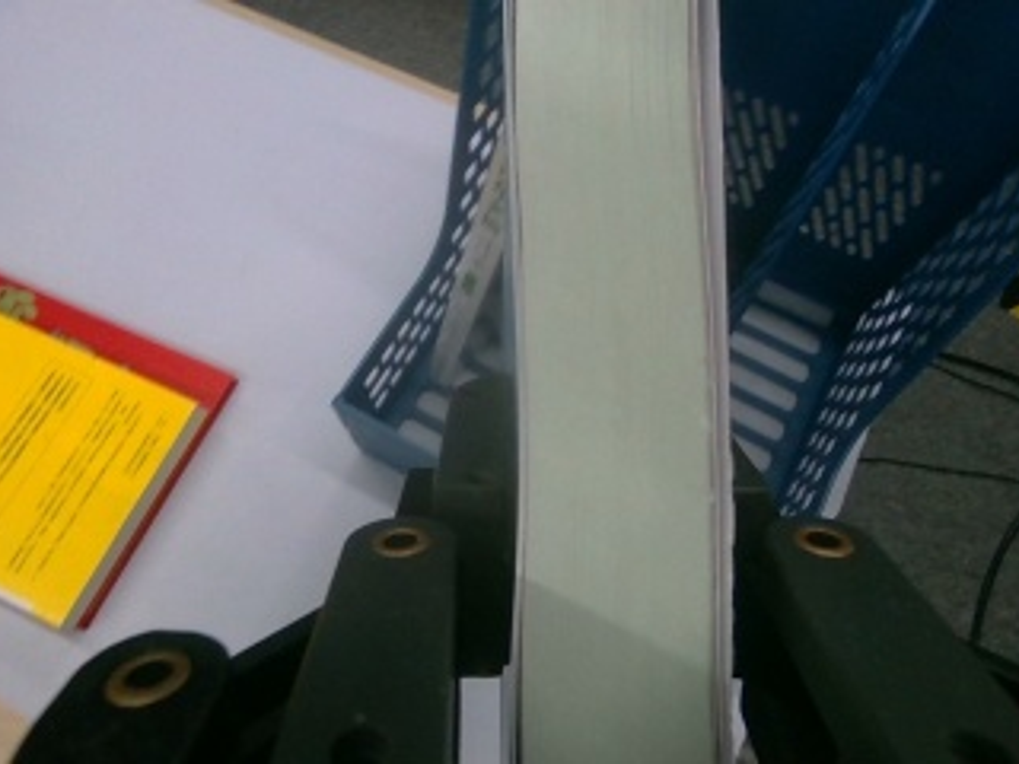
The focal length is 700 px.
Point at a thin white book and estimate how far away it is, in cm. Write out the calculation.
Pixel: (622, 682)
Endpoints: (521, 382), (725, 381)
Size in the image = √((725 − 521)² + (382 − 381)²) = 204 px
Real size ≈ 2.1 cm
Depth = focal length × real size ÷ size in the image = 700 × 2.1 ÷ 204 = 7.2 cm
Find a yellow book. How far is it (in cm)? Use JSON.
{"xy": [11, 444], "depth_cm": 42.0}
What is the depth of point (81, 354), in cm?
44.0
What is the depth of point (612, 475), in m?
0.07
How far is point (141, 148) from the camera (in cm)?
53.6
